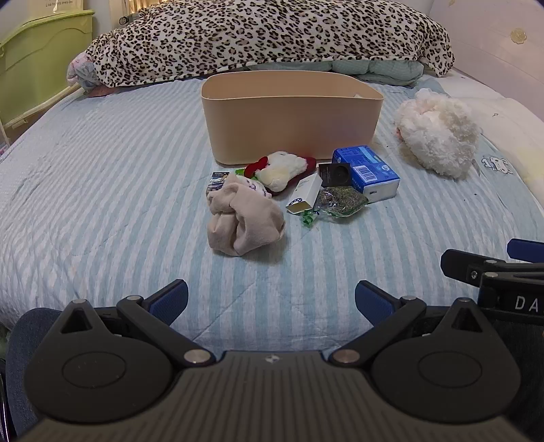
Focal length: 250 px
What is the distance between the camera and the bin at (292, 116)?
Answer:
about 338 mm
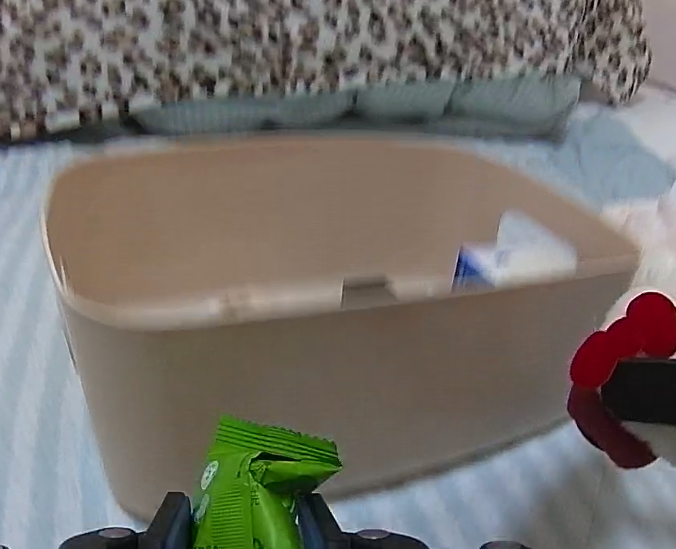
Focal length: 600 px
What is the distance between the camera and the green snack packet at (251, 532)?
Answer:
about 123 mm
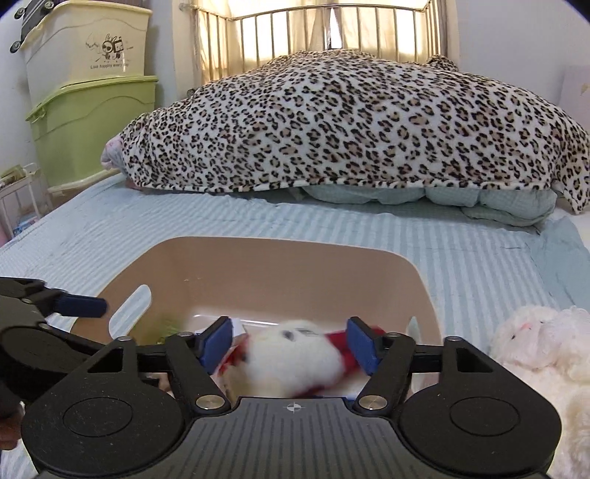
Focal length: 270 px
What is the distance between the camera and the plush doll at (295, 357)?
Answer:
about 124 mm
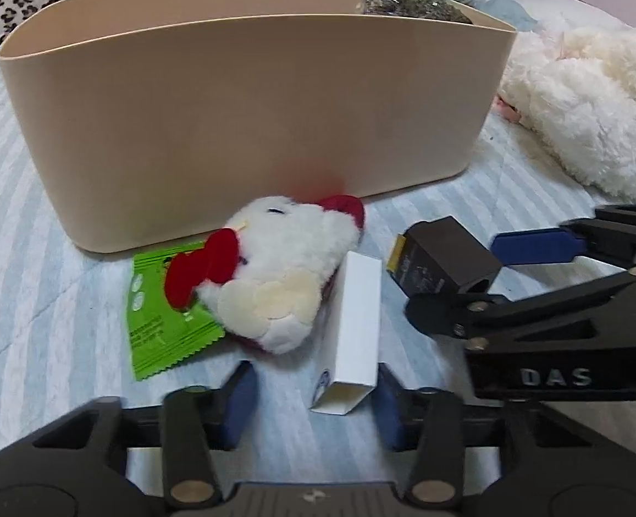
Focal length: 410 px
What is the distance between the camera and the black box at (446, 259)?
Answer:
about 177 mm
